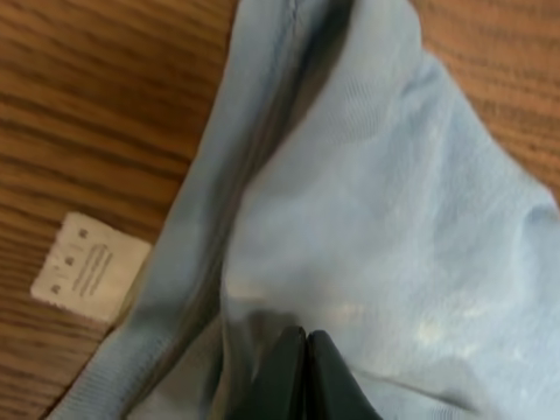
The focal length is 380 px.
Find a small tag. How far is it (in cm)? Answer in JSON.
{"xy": [95, 258], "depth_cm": 10.6}
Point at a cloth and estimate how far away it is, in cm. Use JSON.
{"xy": [365, 228], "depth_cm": 10.8}
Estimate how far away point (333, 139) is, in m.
0.100
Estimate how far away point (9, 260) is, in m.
0.102
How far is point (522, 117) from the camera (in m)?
0.121
